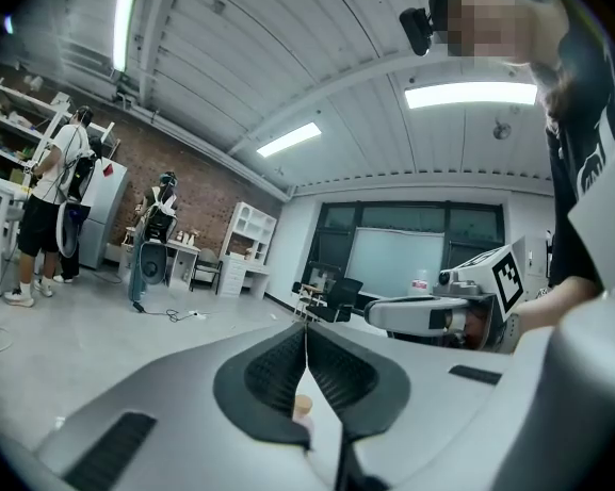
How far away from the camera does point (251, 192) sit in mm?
3565

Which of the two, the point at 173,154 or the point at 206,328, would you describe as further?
the point at 173,154

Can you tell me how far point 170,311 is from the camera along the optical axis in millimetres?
1453

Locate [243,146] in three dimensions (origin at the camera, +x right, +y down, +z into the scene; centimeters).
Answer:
(-113.5, -177.5, 249.2)

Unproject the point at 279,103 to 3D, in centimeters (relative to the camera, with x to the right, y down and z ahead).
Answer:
(-35.9, -188.0, 170.6)

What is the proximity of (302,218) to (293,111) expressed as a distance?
7.596 ft

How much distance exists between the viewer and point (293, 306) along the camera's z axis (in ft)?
10.39

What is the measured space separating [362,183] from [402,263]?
162.6 centimetres

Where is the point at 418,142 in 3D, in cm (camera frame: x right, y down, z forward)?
(148.8, -138.5, 169.5)

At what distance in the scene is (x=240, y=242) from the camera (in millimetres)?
3414

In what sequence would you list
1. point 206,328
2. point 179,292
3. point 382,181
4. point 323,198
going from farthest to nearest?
point 323,198, point 382,181, point 179,292, point 206,328

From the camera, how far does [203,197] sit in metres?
2.79

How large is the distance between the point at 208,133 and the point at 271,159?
138.3 centimetres

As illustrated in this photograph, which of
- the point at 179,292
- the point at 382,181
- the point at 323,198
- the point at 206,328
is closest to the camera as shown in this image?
the point at 206,328

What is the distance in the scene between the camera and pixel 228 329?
5.391 ft

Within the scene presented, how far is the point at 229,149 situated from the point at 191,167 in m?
0.88

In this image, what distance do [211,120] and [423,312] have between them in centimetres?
348.0

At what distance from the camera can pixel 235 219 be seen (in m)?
3.12

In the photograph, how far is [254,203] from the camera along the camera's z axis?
366.2 cm

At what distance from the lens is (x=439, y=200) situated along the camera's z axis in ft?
7.52

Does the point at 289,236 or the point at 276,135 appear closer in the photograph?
the point at 276,135

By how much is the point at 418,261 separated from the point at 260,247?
327.6 cm
